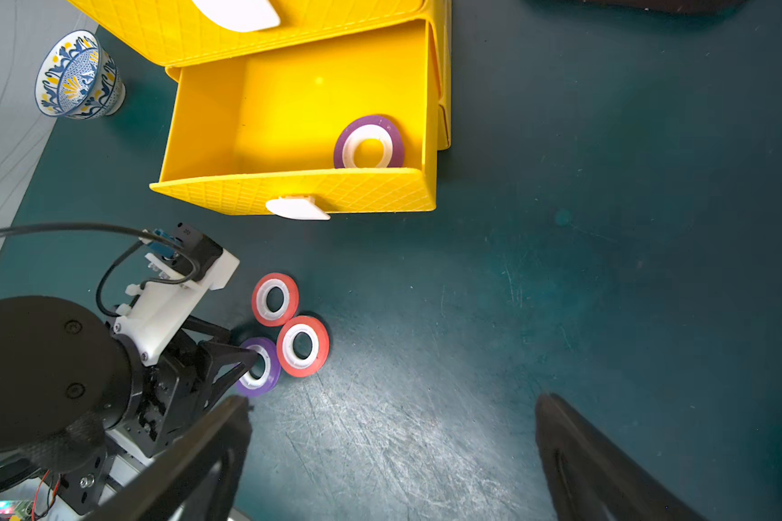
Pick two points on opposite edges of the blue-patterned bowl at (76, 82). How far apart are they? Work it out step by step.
True span ≈ 12.3 cm
Edge pixels: (80, 30), (80, 118)
Span in the image = 118 − 30 = 88 px
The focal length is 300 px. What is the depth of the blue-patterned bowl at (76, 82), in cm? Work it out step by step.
Depth = focal length × true span / span in the image = 300 × 12.3 / 88 = 41.9 cm
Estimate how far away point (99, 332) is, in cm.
19.0
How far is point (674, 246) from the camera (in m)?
0.243
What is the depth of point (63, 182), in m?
0.455
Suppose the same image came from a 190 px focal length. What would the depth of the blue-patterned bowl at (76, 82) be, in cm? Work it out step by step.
Depth = focal length × true span / span in the image = 190 × 12.3 / 88 = 26.6 cm
